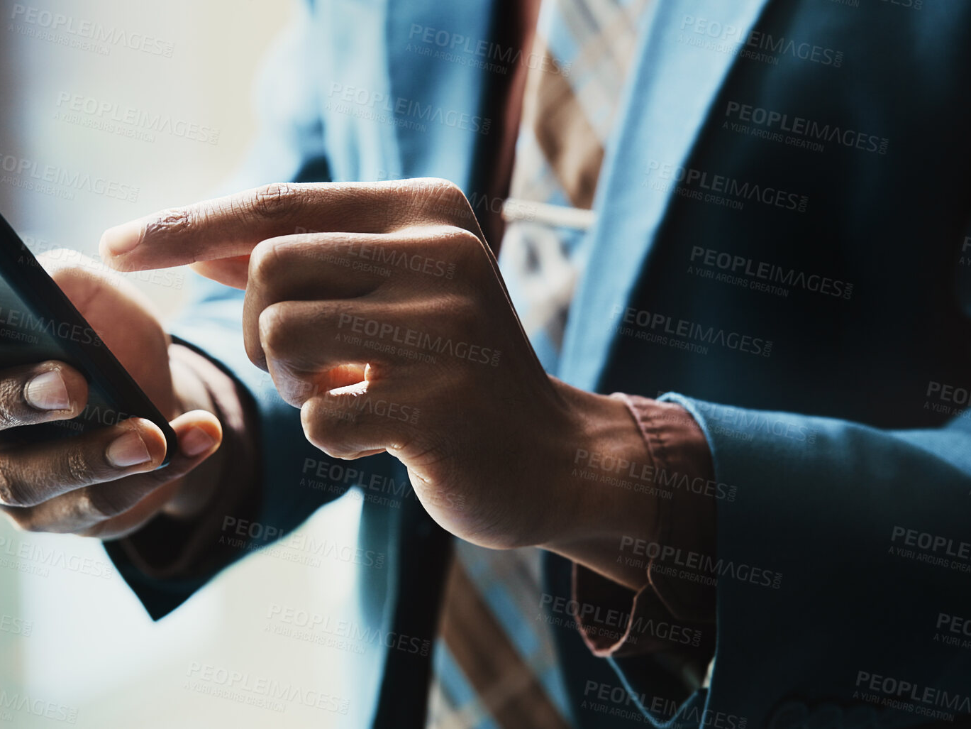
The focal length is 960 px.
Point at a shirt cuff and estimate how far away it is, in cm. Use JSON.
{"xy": [669, 554], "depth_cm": 34.9}
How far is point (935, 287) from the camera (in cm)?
42.3
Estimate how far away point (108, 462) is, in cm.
31.8
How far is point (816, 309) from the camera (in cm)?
43.4
